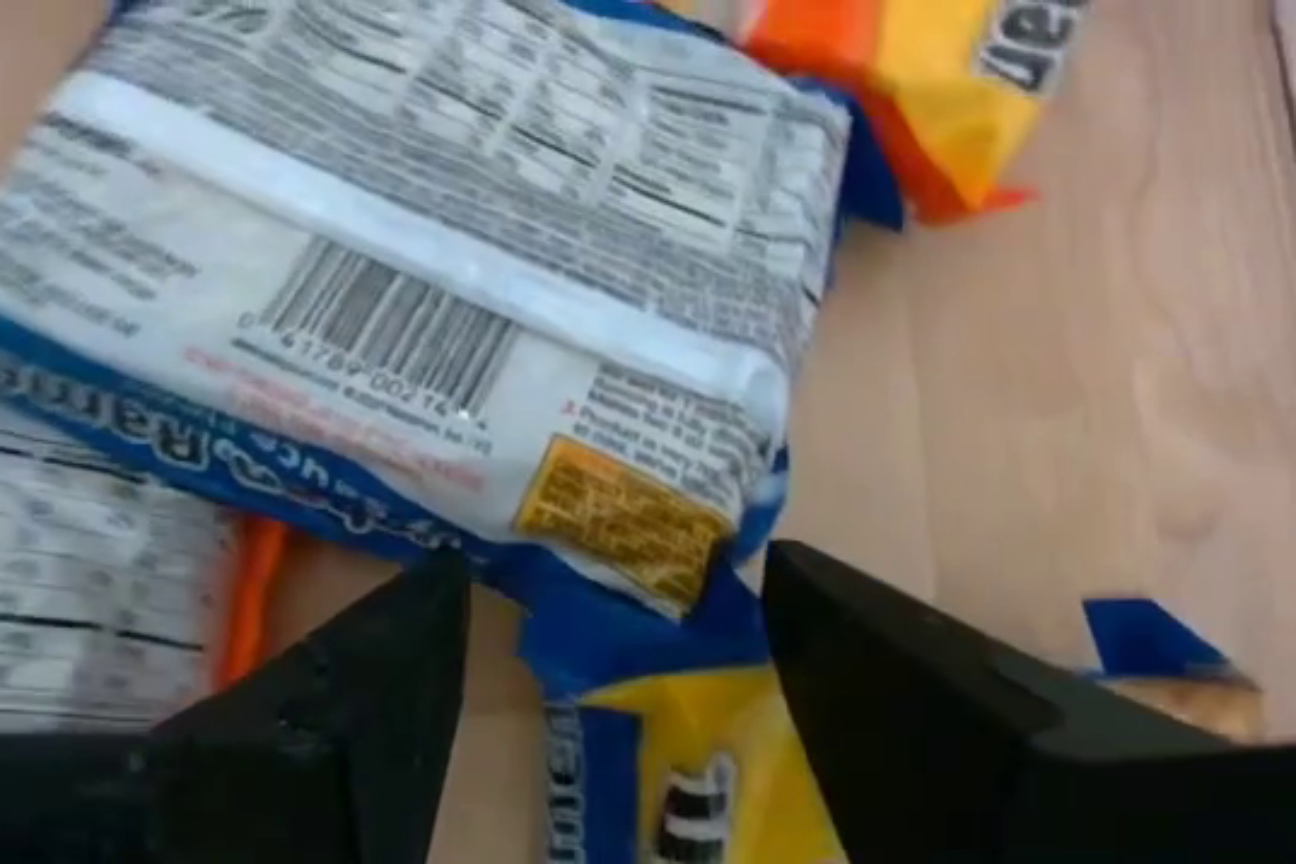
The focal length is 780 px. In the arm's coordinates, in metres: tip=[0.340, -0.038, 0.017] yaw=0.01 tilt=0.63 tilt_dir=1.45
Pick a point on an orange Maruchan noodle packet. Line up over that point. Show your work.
Orange Maruchan noodle packet: at (947, 63)
Spot straight below the gripper: (615, 570)
Offset right in the picture ≈ 0.057 m
Offset up in the picture ≈ 0.083 m
Picture right, in the arm's axes = (cos(yaw), sin(yaw)) = (cos(0.01), sin(0.01)) = (1.000, 0.010)
Picture up, in the arm's axes = (-sin(yaw), cos(yaw)) = (-0.010, 1.000)
Move = offset right × picture right + offset up × picture up = 0.057 × (1.000, 0.010) + 0.083 × (-0.010, 1.000) = (0.056, 0.084) m
New position = tip + move = (0.340, -0.038) + (0.056, 0.084) = (0.396, 0.046) m
Length of the move = √(0.056² + 0.084²) = 0.101 m
Lined up before moving (within 0.02 m)? 0.101 ≥ 0.02, so no
